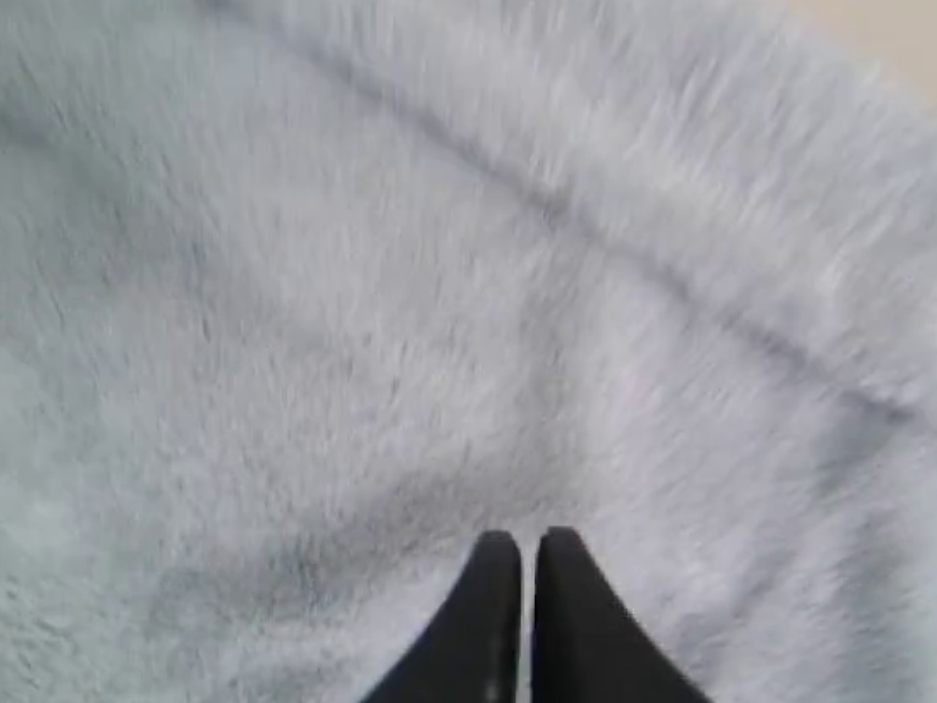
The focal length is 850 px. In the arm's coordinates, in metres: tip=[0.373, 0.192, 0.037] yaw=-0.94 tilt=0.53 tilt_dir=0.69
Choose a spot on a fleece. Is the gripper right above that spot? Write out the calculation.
Fleece: pixel (373, 277)
Where the gripper would land: (537, 570)
Gap right in the image: about -0.034 m
Gap up in the image: about 0.058 m
Image right, in the arm's axes = (cos(yaw), sin(yaw)) = (cos(-0.94), sin(-0.94)) = (0.590, -0.808)
Image up, in the arm's axes = (-sin(yaw), cos(yaw)) = (0.808, 0.590)
Move = gap right * image right + gap up * image up = -0.034 * (0.590, -0.808) + 0.058 * (0.808, 0.590) = (0.027, 0.062) m
Target = tip + move = (0.373, 0.192) + (0.027, 0.062) = (0.400, 0.254) m
Length of the move = sqrt(0.027^2 + 0.062^2) = 0.068 m
Lined up (within 0.02 m)? 0.068 >= 0.02, so no
